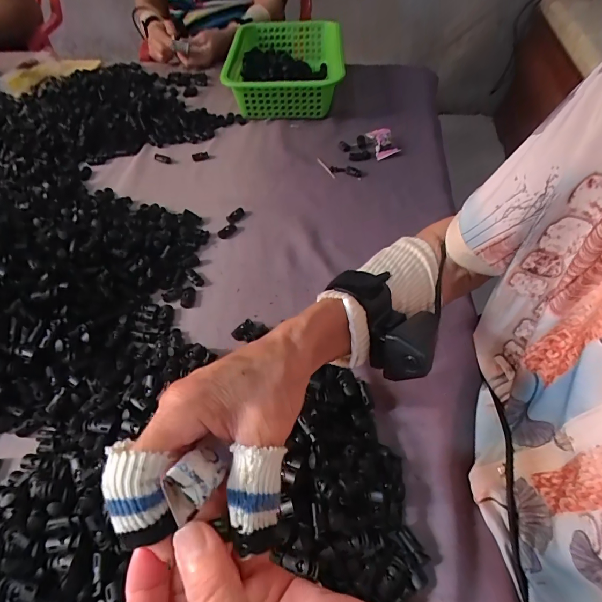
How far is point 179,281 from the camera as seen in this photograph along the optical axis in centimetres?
47.6

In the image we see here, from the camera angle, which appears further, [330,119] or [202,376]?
[330,119]

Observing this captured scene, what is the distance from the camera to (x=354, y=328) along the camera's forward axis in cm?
26.2

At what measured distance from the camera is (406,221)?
552mm

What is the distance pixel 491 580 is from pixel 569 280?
0.235 meters

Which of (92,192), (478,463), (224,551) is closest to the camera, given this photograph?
(224,551)

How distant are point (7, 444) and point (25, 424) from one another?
2.3 cm

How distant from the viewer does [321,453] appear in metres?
0.315

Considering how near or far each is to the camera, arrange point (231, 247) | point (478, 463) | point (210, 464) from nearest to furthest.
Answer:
point (210, 464), point (478, 463), point (231, 247)

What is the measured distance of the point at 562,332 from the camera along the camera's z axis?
0.844ft

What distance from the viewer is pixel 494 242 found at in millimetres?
283

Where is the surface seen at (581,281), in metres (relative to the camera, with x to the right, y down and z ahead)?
(0.172, -0.012, 0.228)

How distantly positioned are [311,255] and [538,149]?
302 mm

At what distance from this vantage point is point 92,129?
656 mm

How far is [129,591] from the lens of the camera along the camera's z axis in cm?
16.5

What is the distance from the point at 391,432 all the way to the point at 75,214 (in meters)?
0.469

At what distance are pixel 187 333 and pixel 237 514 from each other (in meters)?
0.296

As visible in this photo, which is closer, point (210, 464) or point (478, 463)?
point (210, 464)

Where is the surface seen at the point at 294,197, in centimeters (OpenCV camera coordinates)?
(-0.9, -15.8, 57.3)

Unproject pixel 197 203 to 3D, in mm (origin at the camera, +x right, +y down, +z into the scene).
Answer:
(-155, -147, 561)

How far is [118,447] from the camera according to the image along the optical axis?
16.9cm

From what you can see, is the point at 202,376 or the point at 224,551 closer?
the point at 224,551

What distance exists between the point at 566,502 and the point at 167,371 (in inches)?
13.34
